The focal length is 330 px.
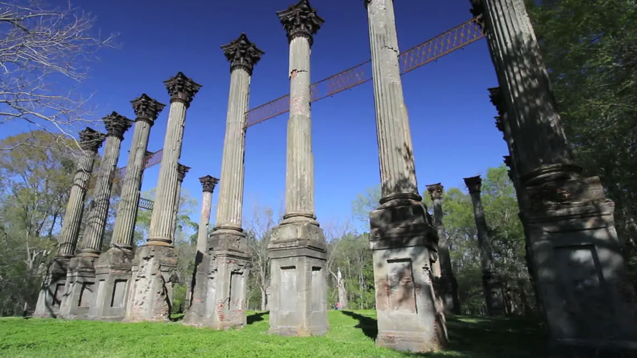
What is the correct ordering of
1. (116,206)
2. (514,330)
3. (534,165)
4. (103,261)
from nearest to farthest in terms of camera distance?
(534,165) < (514,330) < (103,261) < (116,206)

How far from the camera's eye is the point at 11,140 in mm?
22783

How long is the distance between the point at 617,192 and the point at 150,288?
15.8 meters

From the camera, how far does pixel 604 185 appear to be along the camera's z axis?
35.4ft

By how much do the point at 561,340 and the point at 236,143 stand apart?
10.9 metres

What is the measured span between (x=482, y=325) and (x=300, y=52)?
11196mm

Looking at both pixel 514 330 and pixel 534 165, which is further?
pixel 514 330

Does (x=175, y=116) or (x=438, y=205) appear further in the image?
(x=438, y=205)

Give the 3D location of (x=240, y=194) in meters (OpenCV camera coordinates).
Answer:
(-2.89, 0.57, 12.10)

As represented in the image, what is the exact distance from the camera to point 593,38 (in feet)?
36.7

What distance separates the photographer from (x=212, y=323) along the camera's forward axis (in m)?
10.1

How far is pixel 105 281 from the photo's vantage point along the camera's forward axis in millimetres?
13783

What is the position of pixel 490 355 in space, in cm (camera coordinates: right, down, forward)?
(305, 313, 597)

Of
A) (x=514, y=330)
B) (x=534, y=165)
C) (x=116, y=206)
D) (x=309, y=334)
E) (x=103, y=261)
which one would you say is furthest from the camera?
(x=116, y=206)

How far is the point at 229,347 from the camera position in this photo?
614cm

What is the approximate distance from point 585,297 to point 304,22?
11092 millimetres

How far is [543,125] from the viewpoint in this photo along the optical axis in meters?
5.89

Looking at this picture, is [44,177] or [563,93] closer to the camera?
[563,93]

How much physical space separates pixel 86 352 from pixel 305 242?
5087mm

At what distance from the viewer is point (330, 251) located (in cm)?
3824

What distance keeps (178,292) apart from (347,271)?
70.9 ft

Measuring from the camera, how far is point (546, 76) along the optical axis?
20.7 feet

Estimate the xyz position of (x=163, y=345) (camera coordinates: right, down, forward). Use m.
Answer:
(-3.02, 3.23, 6.30)
